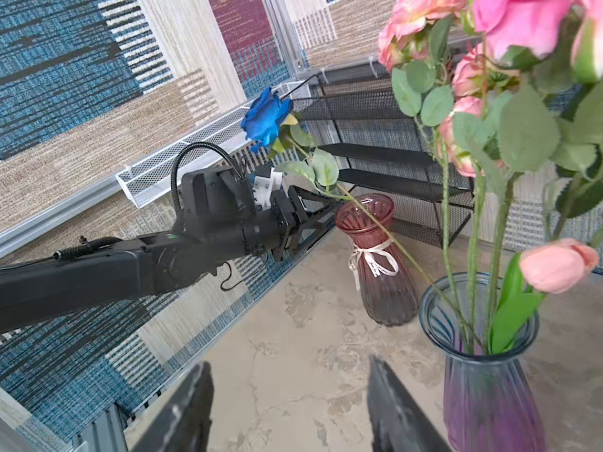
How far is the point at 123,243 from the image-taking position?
36.9cm

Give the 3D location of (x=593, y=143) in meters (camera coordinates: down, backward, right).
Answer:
(-0.047, -0.197, 0.176)

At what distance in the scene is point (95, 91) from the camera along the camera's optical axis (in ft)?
1.841

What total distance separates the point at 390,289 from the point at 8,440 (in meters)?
0.505

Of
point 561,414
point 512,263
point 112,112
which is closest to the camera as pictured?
point 512,263

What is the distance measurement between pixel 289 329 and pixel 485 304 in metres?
0.434

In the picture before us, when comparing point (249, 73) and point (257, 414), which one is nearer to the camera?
point (257, 414)

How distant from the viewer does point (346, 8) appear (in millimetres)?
615

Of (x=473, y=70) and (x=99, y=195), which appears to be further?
(x=99, y=195)

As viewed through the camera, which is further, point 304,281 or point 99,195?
point 304,281

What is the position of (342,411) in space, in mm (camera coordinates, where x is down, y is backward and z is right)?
(269, -527, 62)

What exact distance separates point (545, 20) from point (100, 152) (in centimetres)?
66.2

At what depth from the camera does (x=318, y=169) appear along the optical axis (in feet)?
1.189

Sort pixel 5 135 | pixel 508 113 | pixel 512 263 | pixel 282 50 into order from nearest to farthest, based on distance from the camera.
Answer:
pixel 508 113 → pixel 512 263 → pixel 5 135 → pixel 282 50

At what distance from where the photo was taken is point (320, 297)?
73.4 centimetres

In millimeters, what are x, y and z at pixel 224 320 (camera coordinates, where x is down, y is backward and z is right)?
(224, -839, -199)

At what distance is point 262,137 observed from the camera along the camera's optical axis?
0.353 m

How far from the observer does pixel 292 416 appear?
549 millimetres

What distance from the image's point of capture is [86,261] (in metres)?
0.317

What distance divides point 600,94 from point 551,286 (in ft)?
0.420

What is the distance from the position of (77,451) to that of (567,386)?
839mm

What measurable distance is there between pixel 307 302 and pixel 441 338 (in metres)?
0.428

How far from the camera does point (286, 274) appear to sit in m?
0.851
